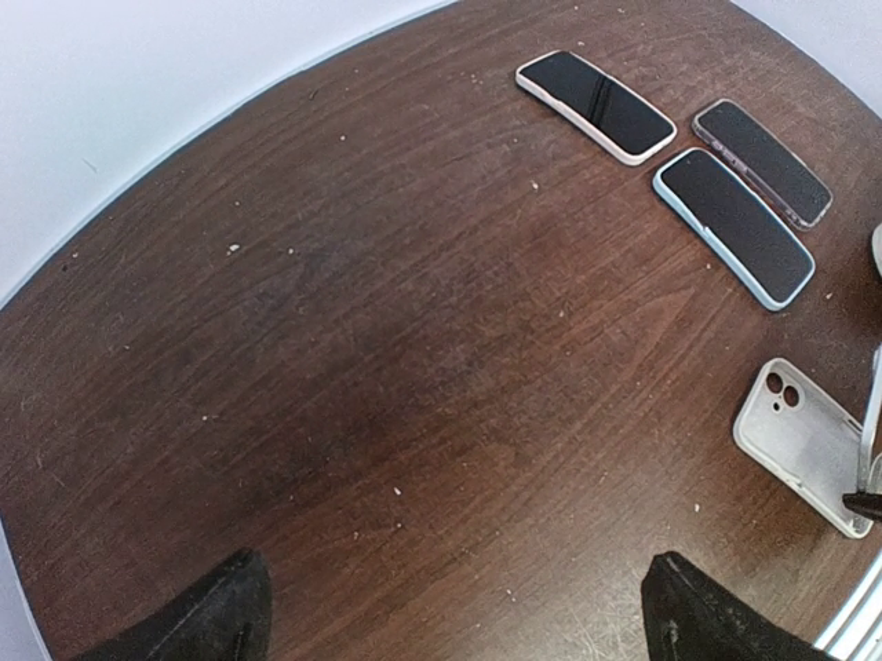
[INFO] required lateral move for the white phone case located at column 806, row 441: right
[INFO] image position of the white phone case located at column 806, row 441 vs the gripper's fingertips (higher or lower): higher
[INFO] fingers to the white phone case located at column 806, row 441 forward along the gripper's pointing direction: 154 millimeters
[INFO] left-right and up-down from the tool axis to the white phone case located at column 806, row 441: right 256 millimeters / down 88 millimeters
